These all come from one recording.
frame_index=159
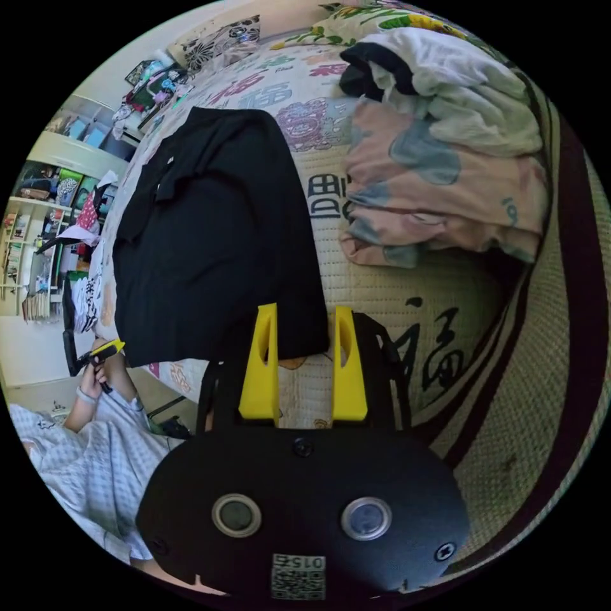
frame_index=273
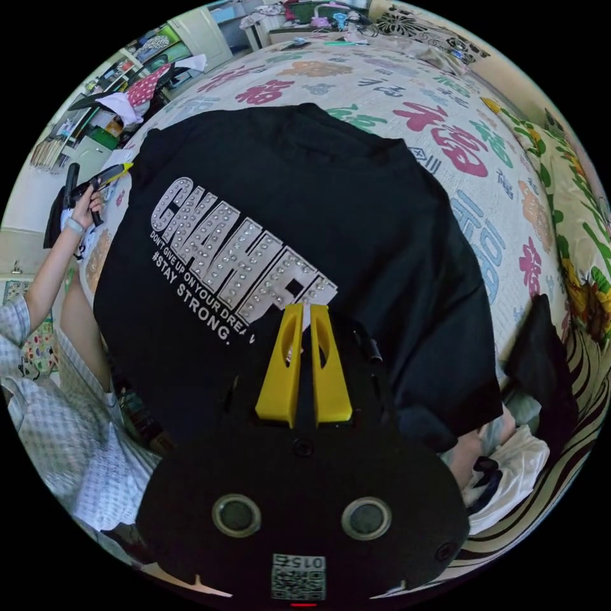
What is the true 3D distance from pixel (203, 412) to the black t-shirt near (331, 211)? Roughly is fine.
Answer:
roughly 33 cm
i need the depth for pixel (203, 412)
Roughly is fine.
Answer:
Close to 23 cm.
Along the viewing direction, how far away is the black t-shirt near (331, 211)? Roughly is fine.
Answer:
About 19 cm.
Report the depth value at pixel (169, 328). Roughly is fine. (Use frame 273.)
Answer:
About 23 cm from the camera.
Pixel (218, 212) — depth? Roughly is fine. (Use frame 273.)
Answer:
It's roughly 21 cm from the lens.
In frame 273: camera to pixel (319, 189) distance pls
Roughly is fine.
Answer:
19 cm from the camera.
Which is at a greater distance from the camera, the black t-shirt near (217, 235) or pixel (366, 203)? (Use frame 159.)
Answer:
The black t-shirt near (217, 235) lies farther out.
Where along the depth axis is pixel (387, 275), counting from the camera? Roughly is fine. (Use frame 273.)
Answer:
Around 18 cm.
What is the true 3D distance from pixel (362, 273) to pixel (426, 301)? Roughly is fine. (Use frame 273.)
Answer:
About 8 cm.
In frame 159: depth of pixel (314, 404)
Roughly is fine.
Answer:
Estimated at 18 cm.
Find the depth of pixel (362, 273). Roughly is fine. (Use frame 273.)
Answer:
Roughly 19 cm from the viewpoint.
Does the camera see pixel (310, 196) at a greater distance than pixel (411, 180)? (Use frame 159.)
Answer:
Yes
